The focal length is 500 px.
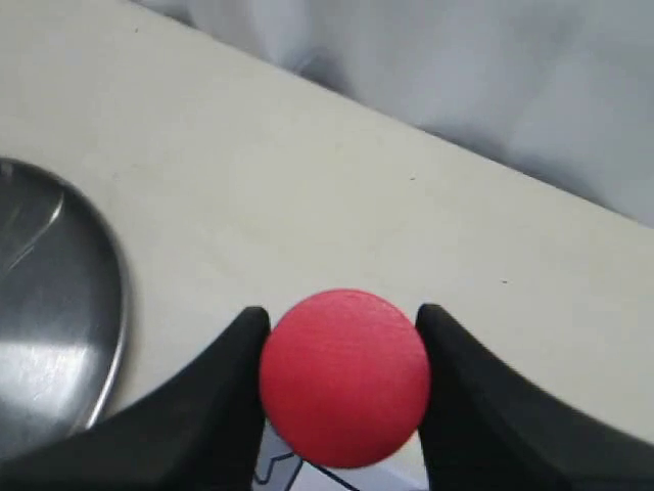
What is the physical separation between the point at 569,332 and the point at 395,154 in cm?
16.7

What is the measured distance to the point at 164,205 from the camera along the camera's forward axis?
0.352 metres

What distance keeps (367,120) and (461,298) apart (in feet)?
0.503

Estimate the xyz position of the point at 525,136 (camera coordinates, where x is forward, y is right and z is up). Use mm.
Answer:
(354, 139, 62)

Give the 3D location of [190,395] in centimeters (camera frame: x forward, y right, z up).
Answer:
(7.6, -2.0, -2.6)

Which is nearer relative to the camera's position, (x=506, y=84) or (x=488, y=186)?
(x=506, y=84)

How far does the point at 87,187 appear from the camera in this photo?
0.356 metres

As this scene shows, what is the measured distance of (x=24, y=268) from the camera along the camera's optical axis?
32.4 centimetres

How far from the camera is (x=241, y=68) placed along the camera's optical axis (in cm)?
41.0

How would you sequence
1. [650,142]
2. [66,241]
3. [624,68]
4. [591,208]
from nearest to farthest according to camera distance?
[624,68] < [650,142] < [66,241] < [591,208]

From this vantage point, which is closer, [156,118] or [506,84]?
[506,84]

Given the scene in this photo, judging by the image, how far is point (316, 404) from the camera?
0.321 feet

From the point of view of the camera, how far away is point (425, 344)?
10.3 centimetres

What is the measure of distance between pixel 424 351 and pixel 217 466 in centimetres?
4.6

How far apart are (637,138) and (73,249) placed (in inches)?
14.17

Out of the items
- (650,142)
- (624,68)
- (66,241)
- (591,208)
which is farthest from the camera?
(591,208)

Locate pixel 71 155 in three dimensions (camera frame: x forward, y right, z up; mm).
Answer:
(367, -184, 50)

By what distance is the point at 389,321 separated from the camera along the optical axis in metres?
0.104

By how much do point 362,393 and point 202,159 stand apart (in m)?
0.299

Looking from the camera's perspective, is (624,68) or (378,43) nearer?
(624,68)

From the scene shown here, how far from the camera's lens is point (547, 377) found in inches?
12.05

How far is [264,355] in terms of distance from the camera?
0.101 metres

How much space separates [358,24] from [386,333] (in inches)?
11.37
